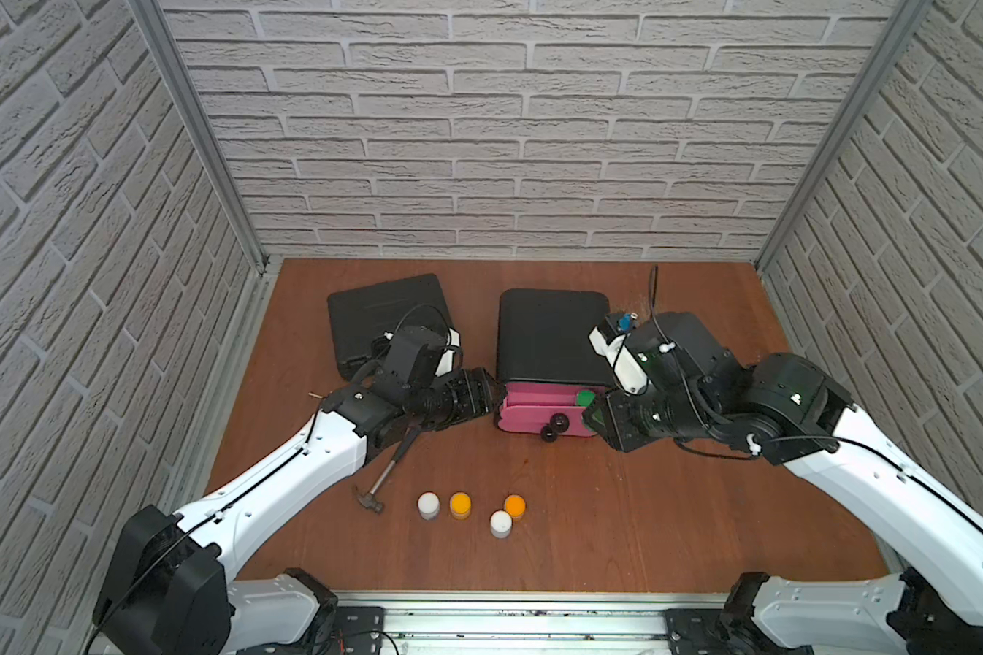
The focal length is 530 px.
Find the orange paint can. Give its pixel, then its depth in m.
(514, 504), 0.853 m
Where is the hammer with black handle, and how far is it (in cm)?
(370, 500), 87.2 cm
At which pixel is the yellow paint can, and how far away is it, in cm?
(460, 506), 84.9 cm
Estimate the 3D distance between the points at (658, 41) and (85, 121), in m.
0.870
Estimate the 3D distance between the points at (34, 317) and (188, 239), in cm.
37.3
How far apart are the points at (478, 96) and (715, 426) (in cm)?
73.6
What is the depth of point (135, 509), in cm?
84.8
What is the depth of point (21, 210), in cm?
61.8
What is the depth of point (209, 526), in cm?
43.6
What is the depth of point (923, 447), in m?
0.810
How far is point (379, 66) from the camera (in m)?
0.916
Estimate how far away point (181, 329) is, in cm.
96.0
